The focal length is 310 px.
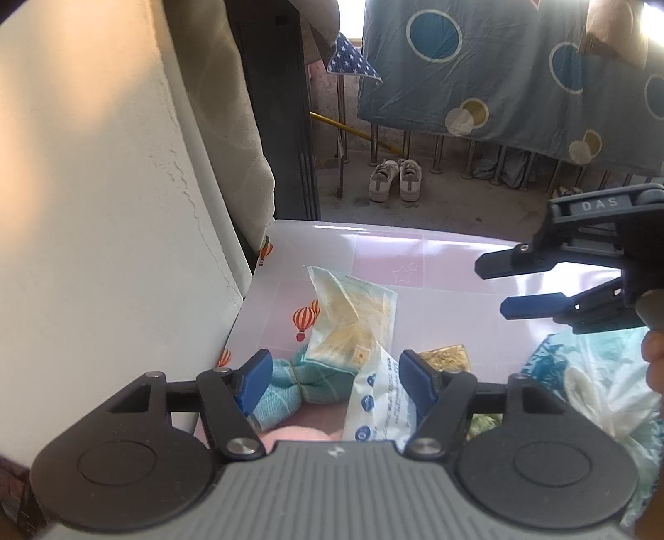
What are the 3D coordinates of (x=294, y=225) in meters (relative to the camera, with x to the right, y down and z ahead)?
(-0.063, -0.083, 0.460)

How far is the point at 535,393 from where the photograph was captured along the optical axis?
0.075 meters

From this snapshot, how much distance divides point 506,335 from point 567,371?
0.350 ft

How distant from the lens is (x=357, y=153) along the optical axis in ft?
4.413

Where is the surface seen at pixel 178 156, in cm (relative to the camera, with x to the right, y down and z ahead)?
(-13.1, -10.3, 21.8)

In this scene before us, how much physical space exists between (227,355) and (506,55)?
1256 mm

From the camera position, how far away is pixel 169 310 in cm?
23.9

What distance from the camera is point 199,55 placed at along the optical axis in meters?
0.222

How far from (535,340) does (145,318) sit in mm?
408

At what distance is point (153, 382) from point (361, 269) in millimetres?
335

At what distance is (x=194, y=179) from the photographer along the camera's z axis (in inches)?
9.72

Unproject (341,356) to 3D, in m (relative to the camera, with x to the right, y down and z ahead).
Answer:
(0.005, 0.070, 0.277)

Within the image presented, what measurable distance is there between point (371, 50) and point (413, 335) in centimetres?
106.2

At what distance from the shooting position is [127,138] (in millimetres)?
158

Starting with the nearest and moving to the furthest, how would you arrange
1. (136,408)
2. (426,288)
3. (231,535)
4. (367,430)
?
(231,535), (136,408), (367,430), (426,288)

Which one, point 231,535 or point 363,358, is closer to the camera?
point 231,535

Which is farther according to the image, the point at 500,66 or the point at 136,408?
the point at 500,66

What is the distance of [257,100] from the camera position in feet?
1.400

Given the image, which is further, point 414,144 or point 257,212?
point 414,144

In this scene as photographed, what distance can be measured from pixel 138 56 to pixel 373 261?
0.354m

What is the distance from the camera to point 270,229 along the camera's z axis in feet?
1.491

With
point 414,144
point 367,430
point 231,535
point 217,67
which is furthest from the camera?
point 414,144

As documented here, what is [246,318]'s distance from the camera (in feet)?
1.202
